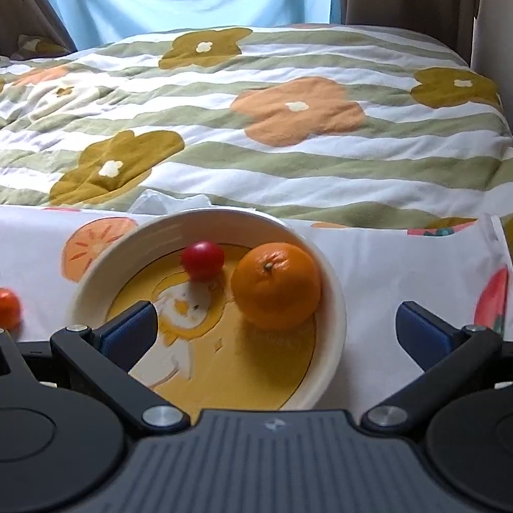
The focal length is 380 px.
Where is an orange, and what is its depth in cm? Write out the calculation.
Position in the image: (275, 282)
Endpoints: (231, 286), (320, 286)
Size in the image = 320 − 231 = 89 px
Physical size ≈ 6.0 cm
Distance = focal length × physical size ÷ size in the image = 380 × 6.0 ÷ 89 = 25.6 cm
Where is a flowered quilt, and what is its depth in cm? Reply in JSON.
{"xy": [366, 127], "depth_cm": 75.2}
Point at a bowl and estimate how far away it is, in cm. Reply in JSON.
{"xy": [249, 229], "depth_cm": 30.9}
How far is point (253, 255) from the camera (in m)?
0.258
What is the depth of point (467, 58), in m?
1.168
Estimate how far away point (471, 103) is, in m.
0.746
